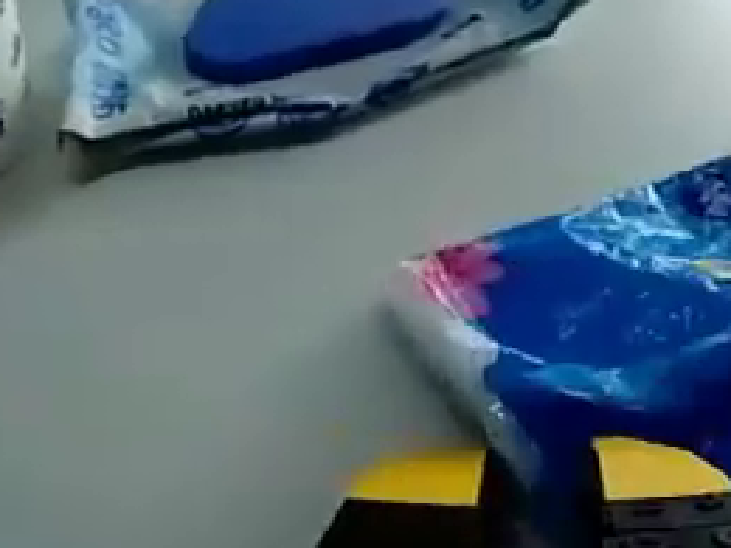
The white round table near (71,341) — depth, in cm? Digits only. 16.0
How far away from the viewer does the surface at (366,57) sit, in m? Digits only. 0.221
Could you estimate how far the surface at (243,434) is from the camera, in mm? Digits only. 145
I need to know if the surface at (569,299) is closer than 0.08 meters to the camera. nope
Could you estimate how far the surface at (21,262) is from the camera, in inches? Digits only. 6.9
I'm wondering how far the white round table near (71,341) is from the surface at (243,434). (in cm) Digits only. 6.1
